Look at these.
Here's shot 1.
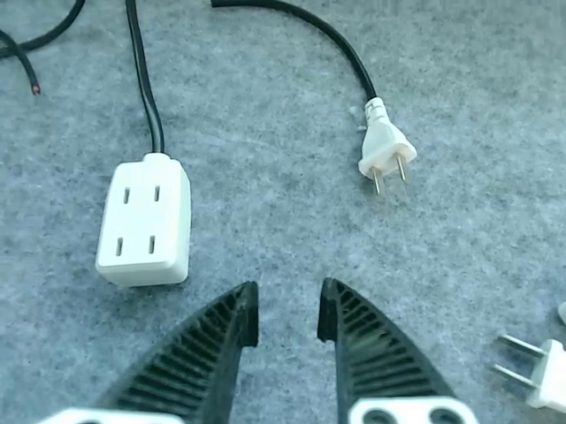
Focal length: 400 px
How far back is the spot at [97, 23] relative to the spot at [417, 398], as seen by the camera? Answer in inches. Approximately 5.2 inches.
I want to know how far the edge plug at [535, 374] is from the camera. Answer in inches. It's about 5.8 inches away.
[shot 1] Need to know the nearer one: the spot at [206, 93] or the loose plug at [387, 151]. The loose plug at [387, 151] sits closer.
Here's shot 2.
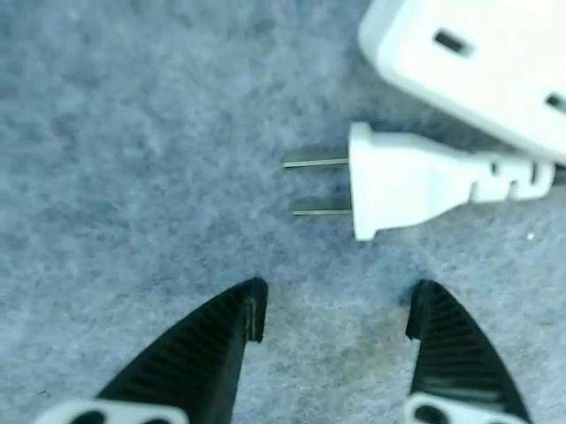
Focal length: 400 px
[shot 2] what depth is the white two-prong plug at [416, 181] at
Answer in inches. The camera is 3.5 inches from the white two-prong plug at [416, 181].
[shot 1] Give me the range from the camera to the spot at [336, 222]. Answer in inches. Close to 6.9 inches.
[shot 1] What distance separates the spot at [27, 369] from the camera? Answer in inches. It's roughly 5.9 inches from the lens.
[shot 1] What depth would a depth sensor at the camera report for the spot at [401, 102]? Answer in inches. About 8.0 inches.
